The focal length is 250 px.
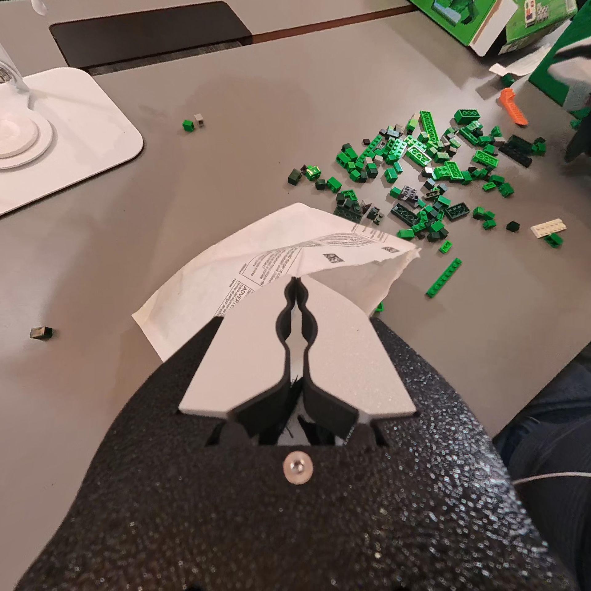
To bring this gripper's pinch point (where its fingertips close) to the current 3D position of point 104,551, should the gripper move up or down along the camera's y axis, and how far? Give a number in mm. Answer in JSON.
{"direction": "down", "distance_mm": 50}

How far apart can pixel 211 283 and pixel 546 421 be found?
1.517 ft

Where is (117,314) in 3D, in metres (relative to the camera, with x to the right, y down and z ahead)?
(-0.159, 0.017, 0.221)

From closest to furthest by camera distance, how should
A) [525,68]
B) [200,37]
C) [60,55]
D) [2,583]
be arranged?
[2,583] → [60,55] → [200,37] → [525,68]

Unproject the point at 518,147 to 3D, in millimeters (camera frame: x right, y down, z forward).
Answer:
(328, -217, 364)

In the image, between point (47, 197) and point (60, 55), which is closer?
point (47, 197)

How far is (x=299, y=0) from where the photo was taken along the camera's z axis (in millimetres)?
429

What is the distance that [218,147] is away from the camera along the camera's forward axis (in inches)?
11.77

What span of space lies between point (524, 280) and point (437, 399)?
12.80 inches

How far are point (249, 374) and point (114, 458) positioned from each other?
0.034m

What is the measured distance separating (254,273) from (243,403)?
0.418 ft

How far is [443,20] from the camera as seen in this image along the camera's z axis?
1.474 ft

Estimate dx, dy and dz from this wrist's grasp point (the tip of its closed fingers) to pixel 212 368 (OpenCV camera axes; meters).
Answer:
(-0.026, 0.031, -0.069)

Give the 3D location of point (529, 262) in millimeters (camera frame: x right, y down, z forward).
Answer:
(284, -40, 301)

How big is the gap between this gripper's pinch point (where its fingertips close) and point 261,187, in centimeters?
18.9

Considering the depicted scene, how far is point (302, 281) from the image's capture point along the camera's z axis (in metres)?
0.119

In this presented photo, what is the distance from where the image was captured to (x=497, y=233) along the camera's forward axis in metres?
0.310

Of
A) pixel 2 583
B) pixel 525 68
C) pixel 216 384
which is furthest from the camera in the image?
pixel 525 68

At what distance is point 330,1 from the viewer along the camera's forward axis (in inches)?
17.37

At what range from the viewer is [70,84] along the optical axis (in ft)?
0.969

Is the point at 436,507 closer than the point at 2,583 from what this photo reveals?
Yes

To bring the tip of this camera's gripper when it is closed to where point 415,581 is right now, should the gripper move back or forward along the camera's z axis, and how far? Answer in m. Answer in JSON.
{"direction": "back", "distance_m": 0.107}

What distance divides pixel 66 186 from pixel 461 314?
431 mm

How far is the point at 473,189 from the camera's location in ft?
1.085

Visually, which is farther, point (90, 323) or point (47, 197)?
point (47, 197)

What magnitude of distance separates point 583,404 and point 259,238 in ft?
1.741

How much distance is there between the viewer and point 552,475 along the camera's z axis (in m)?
0.262
